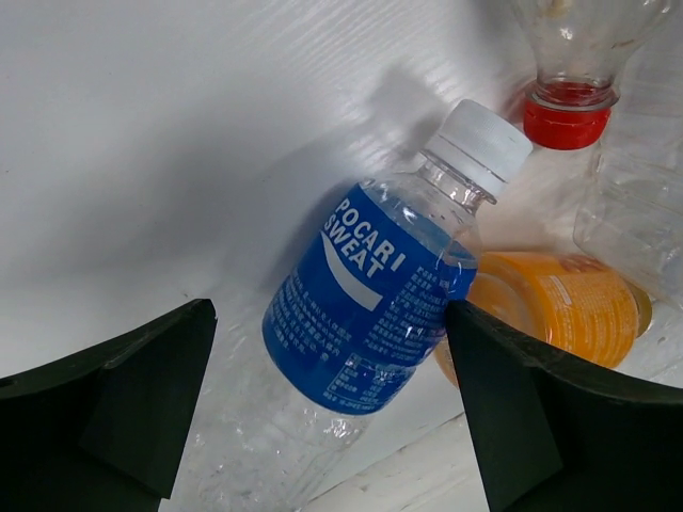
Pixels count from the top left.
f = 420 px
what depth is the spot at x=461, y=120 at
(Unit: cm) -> Around 13.5 centimetres.
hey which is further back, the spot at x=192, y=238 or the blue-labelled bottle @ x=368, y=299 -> The spot at x=192, y=238.
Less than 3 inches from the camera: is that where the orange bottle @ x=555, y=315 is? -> No.
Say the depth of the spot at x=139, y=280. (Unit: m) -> Around 0.171 metres.
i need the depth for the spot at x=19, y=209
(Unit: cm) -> Around 14.5 centimetres.
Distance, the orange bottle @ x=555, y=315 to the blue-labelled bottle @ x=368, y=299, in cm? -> Around 7.0 centimetres.
